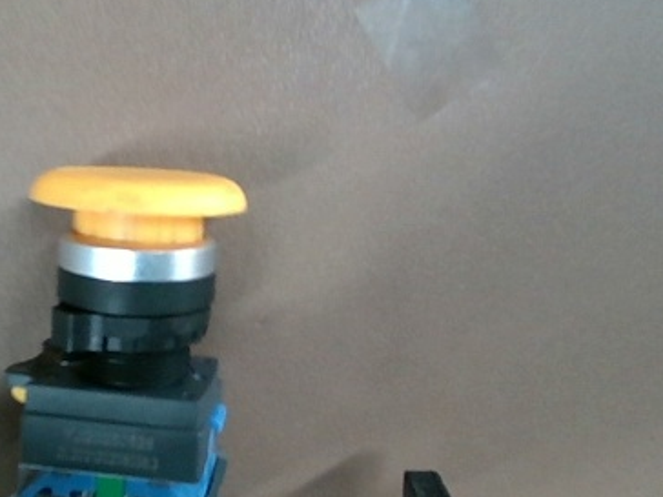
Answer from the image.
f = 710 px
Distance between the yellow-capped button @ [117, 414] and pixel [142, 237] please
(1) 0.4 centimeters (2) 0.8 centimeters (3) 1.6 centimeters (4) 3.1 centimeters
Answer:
(4) 3.1 centimeters
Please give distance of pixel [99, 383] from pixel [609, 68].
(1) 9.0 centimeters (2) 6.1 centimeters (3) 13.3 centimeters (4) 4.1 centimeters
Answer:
(3) 13.3 centimeters
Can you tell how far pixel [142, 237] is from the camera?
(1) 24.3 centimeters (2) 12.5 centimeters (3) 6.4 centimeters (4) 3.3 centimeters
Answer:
(2) 12.5 centimeters
